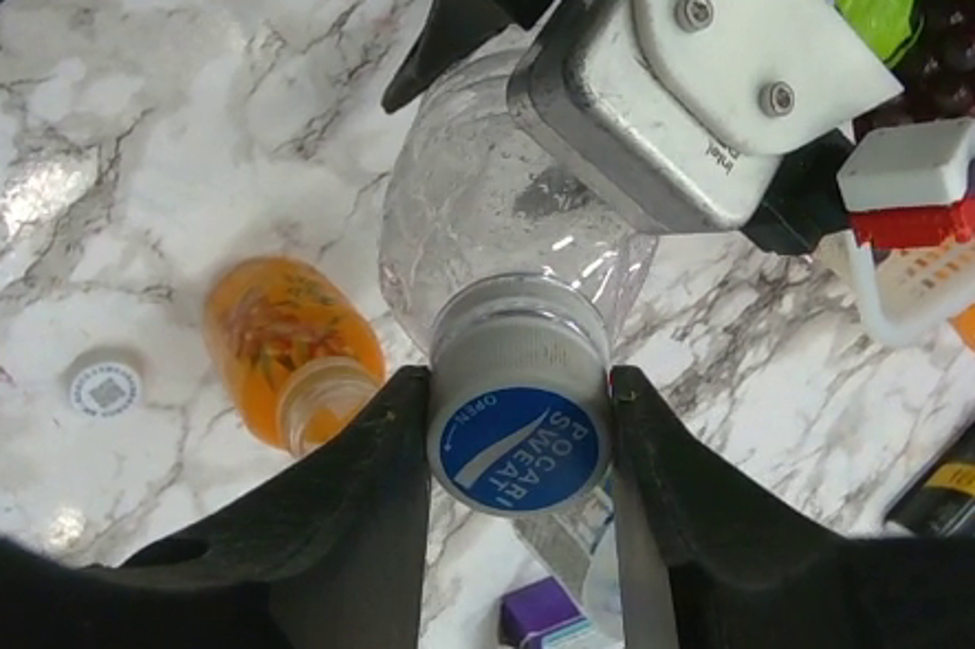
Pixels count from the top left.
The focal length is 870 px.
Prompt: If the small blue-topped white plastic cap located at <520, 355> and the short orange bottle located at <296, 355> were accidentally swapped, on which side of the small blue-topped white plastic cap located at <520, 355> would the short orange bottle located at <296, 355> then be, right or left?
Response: right

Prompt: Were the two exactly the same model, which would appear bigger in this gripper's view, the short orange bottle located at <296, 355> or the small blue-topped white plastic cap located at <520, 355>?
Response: the small blue-topped white plastic cap

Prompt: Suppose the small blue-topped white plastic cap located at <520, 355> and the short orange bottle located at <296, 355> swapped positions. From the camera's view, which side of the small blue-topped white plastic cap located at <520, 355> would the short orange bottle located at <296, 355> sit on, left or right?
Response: right

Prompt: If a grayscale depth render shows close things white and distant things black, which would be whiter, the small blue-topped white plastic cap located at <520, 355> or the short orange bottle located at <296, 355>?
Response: the small blue-topped white plastic cap

